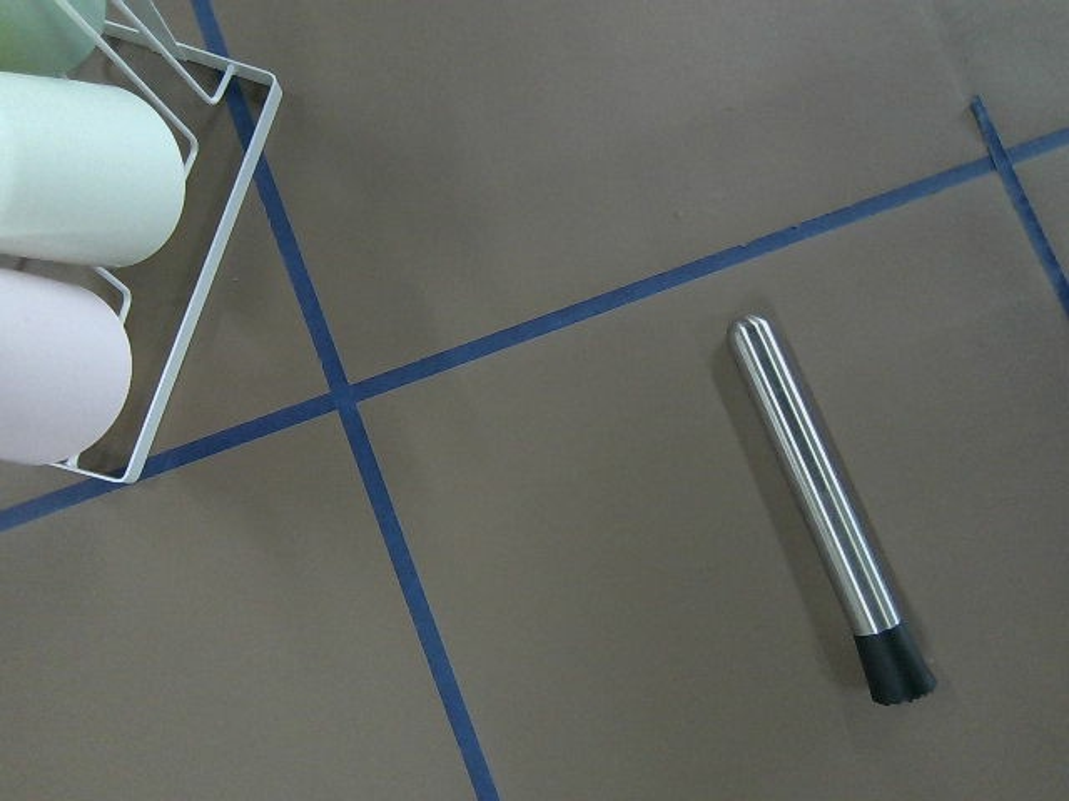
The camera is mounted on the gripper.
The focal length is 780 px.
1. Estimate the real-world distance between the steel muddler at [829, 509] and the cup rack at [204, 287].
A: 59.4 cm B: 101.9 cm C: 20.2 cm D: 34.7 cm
D
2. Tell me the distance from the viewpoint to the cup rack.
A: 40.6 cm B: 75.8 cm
A
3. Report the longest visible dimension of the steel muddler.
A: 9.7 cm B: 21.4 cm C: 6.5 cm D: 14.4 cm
B
